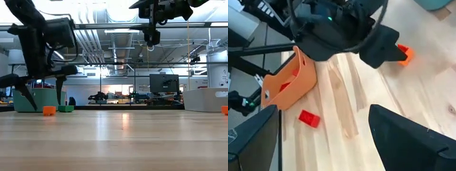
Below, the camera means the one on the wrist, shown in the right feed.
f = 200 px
From the viewpoint, the orange block located at 407,54 is farther than the spot at 355,32 by approximately 71 mm.
Seen from the camera, the spot at 410,33 lies at a depth of 442 mm.
The camera sees the spot at 297,100 at a depth of 630 mm.
The camera is separated from the spot at 229,83 by 4120 mm.
The range from the camera to the spot at 244,68 is 646 mm.
